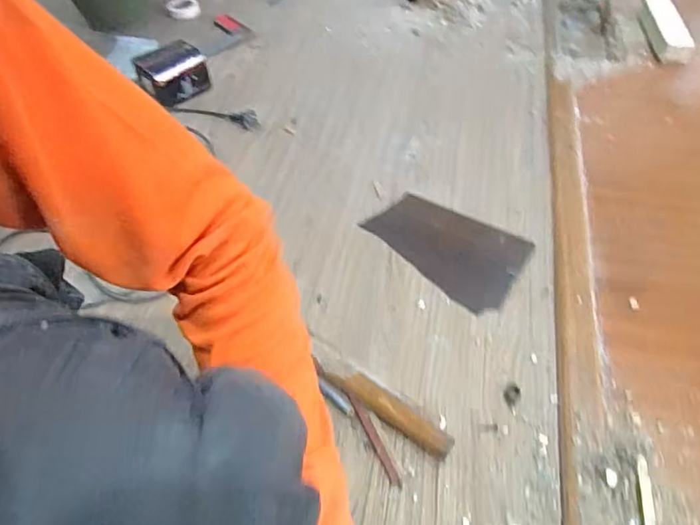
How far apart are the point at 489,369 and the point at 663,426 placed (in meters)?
0.203

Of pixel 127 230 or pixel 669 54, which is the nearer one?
pixel 127 230

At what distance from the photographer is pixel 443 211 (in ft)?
2.828

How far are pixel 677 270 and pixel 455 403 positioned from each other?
0.405 meters

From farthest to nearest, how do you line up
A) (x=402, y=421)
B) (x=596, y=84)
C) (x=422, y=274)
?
1. (x=596, y=84)
2. (x=422, y=274)
3. (x=402, y=421)

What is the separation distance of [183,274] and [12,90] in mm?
140

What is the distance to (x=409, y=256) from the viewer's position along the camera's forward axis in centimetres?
81.3

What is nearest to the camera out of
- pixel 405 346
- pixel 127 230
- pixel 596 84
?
pixel 127 230

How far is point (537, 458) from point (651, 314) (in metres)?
0.278

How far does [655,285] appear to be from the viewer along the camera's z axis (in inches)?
29.74

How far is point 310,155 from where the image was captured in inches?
38.23

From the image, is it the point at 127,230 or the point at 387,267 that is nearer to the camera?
the point at 127,230

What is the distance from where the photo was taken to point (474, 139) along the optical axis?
3.163ft

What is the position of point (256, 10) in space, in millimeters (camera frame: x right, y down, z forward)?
(-233, -632, 1327)

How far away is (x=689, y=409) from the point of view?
2.056 feet

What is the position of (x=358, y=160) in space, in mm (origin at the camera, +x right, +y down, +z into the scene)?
(16, -184, 953)

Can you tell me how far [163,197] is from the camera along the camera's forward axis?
0.293 meters

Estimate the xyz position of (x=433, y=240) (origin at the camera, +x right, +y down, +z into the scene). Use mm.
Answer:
(130, -35, 827)

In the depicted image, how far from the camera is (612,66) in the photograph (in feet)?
3.636

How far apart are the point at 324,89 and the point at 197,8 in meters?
0.444

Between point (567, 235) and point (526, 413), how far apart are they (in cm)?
30.5

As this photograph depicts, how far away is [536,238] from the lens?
80.8 cm

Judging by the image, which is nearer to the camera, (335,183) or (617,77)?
(335,183)
